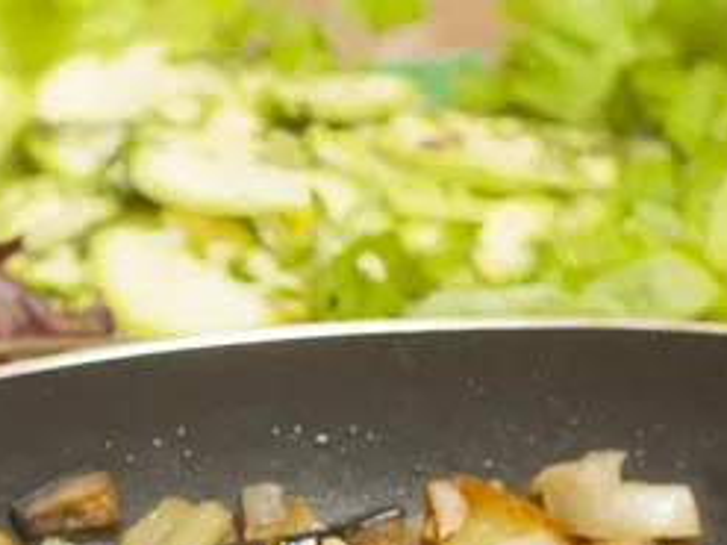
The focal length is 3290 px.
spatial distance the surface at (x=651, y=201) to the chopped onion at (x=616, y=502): 258 mm
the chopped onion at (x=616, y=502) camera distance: 526 mm
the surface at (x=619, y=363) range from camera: 537 mm
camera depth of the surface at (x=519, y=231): 763 mm
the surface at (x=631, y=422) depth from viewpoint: 540 mm
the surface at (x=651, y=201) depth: 771 mm
